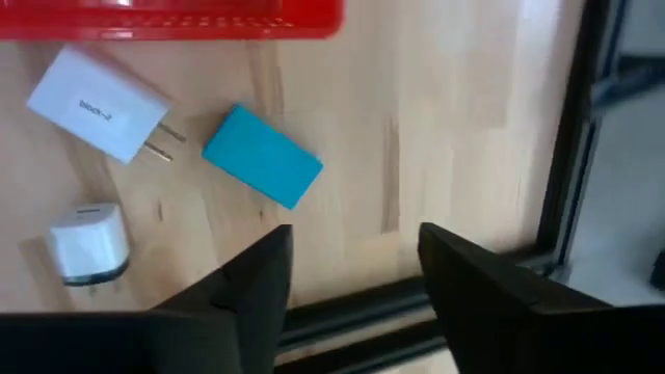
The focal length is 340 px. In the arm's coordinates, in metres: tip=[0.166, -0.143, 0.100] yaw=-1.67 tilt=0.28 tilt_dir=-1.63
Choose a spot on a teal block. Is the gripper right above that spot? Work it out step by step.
Teal block: at (263, 156)
Where the gripper would land: (301, 157)
Error right in the picture ≈ -0.022 m
Error up in the picture ≈ 0.003 m
Picture right, in the arm's axes = (cos(yaw), sin(yaw)) = (cos(-1.67), sin(-1.67)) = (-0.099, -0.995)
Picture up, in the arm's axes = (-sin(yaw), cos(yaw)) = (0.995, -0.099)
Move = error right * picture right + error up * picture up = -0.022 * (-0.099, -0.995) + 0.003 * (0.995, -0.099) = (0.005, 0.022) m
Target = tip + move = (0.166, -0.143) + (0.005, 0.022) = (0.171, -0.121) m
Length of the move = sqrt(0.005^2 + 0.022^2) = 0.023 m
Lined up (within 0.02 m)? 0.023 >= 0.02, so no
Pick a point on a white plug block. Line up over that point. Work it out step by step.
White plug block: at (98, 104)
Where the gripper would land: (301, 157)
Error right in the picture ≈ -0.097 m
Error up in the picture ≈ 0.037 m
Picture right, in the arm's axes = (cos(yaw), sin(yaw)) = (cos(-1.67), sin(-1.67)) = (-0.099, -0.995)
Picture up, in the arm's axes = (-sin(yaw), cos(yaw)) = (0.995, -0.099)
Move = error right * picture right + error up * picture up = -0.097 * (-0.099, -0.995) + 0.037 * (0.995, -0.099) = (0.046, 0.093) m
Target = tip + move = (0.166, -0.143) + (0.046, 0.093) = (0.212, -0.050) m
Length of the move = sqrt(0.046^2 + 0.093^2) = 0.104 m
Lined up before moving (within 0.02 m)? 0.104 >= 0.02, so no
